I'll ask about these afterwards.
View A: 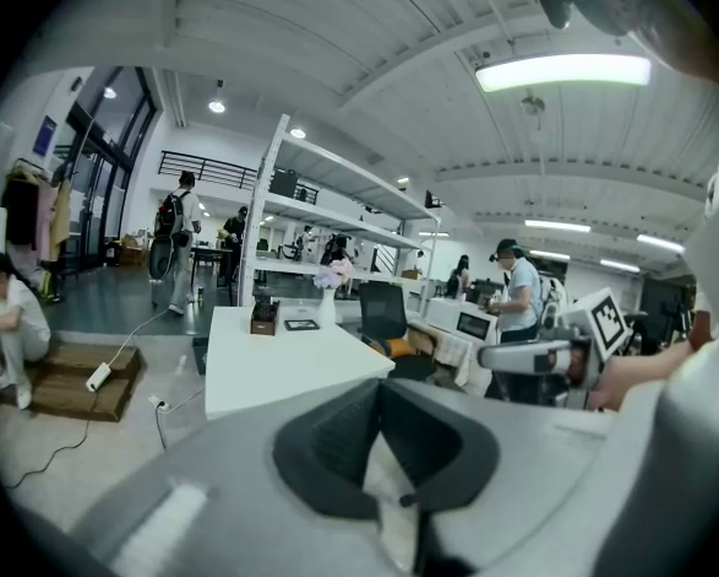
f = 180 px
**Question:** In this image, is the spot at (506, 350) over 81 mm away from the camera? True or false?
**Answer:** true

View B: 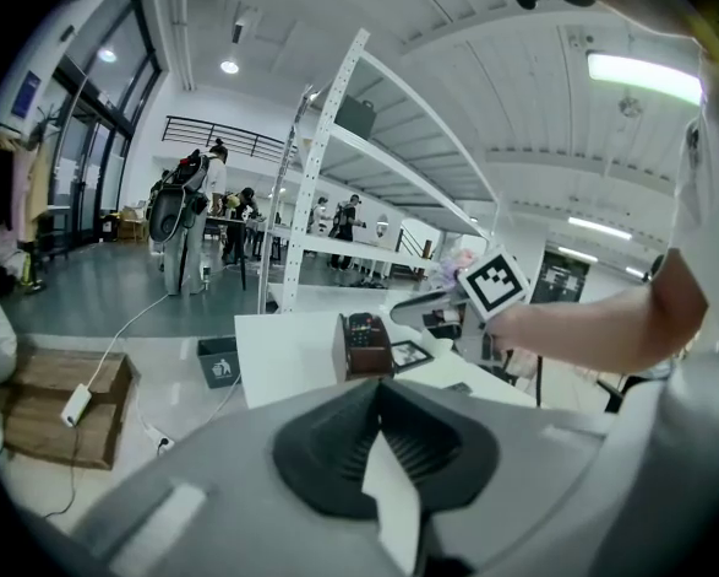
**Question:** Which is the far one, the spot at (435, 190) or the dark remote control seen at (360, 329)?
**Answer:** the spot at (435, 190)

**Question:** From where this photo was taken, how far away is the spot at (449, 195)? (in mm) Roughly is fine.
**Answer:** about 1959 mm

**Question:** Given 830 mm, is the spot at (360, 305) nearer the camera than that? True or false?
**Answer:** false

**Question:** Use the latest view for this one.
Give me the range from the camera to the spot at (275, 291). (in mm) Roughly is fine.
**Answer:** about 1058 mm

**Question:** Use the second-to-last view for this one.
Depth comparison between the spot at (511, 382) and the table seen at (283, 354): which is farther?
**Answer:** the table seen at (283, 354)

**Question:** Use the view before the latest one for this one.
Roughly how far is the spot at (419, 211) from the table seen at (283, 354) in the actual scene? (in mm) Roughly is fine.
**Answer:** about 2050 mm

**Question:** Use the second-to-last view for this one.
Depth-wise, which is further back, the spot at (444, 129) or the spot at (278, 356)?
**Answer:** the spot at (444, 129)

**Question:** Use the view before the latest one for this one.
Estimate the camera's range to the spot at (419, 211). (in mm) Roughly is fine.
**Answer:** about 2020 mm

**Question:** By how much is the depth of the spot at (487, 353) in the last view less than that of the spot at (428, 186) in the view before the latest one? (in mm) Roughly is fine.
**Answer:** 2487 mm

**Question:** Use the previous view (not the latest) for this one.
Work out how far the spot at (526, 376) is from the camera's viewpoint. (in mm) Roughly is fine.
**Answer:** about 162 mm

